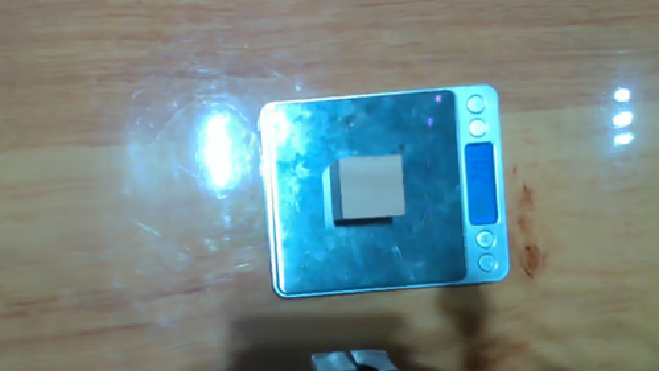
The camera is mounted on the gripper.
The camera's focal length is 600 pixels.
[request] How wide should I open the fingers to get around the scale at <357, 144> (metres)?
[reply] ~0.127 metres
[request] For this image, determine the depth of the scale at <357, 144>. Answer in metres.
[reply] ~0.316 metres
